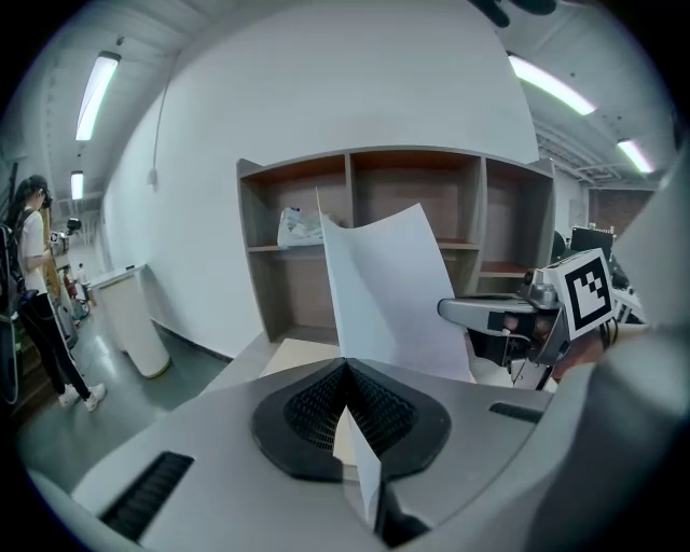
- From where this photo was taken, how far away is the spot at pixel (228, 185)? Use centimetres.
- 51.6 centimetres.
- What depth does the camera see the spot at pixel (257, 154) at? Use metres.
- 0.458 metres.
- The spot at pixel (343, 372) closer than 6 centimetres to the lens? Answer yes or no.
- No.
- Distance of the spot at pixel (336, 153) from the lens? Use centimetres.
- 30.9 centimetres.
